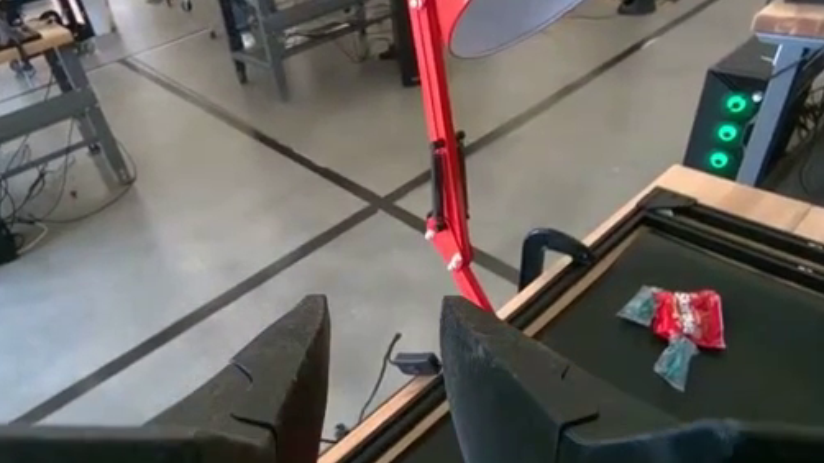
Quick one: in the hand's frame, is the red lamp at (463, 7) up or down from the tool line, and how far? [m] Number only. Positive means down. -0.070
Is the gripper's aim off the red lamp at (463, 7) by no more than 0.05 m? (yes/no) no
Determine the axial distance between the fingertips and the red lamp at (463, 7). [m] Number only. 0.192
